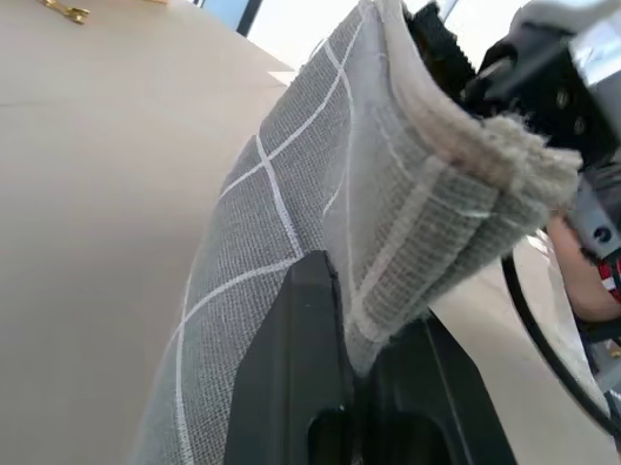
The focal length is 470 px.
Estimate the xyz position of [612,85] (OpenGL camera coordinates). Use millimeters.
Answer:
(89, 44, -138)

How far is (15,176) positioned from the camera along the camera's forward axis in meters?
0.207

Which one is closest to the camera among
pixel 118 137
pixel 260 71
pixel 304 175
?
pixel 304 175

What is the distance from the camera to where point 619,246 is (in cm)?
17.9

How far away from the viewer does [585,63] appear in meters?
0.138

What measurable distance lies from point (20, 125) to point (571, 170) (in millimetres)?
264

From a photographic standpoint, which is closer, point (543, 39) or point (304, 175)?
point (304, 175)

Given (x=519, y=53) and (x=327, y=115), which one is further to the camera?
(x=519, y=53)

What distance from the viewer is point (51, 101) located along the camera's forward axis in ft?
0.897

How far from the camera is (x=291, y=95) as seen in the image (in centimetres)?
14.1

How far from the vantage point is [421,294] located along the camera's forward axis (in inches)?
2.47

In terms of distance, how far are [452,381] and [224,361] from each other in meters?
0.050

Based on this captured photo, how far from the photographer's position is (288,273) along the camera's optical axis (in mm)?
82

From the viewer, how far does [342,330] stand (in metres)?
0.066

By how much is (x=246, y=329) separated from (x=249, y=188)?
4.5 cm

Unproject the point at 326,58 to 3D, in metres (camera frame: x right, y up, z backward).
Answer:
(0.005, 0.051, -0.135)

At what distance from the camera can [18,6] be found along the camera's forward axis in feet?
1.197

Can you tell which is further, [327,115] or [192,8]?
[192,8]

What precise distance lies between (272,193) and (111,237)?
0.374ft

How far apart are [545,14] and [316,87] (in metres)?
0.077

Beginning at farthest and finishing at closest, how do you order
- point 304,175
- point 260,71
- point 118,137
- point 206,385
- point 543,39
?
point 260,71 → point 118,137 → point 543,39 → point 304,175 → point 206,385

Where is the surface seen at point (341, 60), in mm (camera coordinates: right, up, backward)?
(9, 47, -128)

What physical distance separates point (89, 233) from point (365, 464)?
0.571 feet
